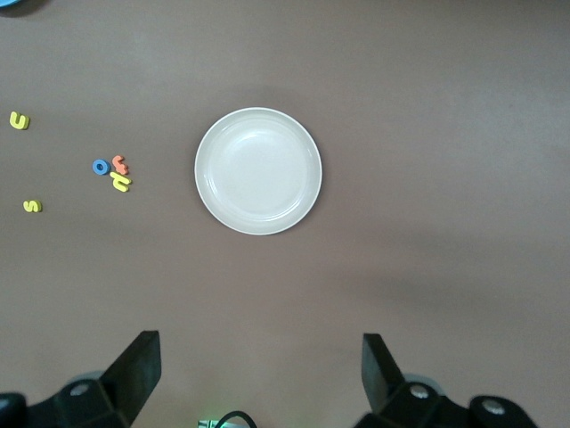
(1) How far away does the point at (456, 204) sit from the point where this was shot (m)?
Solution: About 0.557 metres
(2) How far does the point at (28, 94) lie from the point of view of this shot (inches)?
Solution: About 21.7 inches
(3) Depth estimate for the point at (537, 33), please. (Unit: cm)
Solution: About 49.9 centimetres
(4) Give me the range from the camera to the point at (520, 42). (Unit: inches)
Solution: About 19.8 inches
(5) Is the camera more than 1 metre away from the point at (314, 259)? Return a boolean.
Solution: False
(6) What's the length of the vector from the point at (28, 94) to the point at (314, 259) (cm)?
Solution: About 53.8 centimetres
